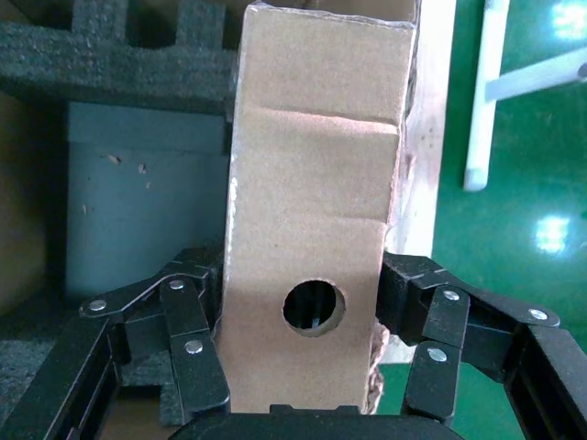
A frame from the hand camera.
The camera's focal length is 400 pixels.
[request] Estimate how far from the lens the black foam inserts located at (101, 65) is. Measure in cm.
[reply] Its depth is about 29.9 centimeters.
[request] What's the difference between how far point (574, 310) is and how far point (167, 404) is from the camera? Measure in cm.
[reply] Looks like 21.8 centimeters.
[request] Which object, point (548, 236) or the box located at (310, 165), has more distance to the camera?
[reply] Point (548, 236), I'd say.
